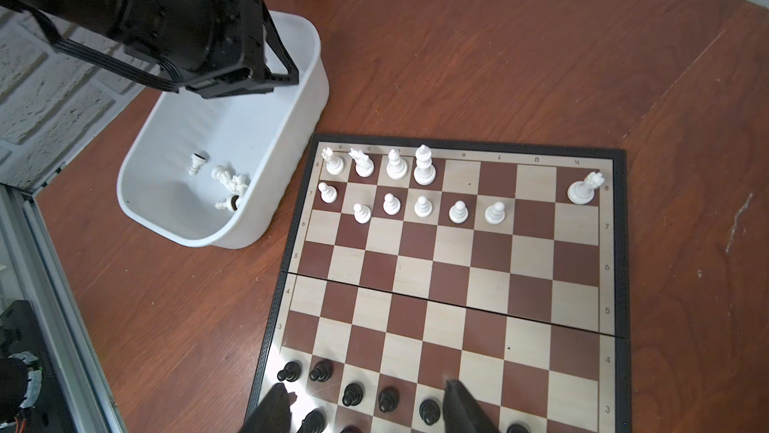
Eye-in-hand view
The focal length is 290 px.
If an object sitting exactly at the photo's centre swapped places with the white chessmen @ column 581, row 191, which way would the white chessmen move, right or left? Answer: left
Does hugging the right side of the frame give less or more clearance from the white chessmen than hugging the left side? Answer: less
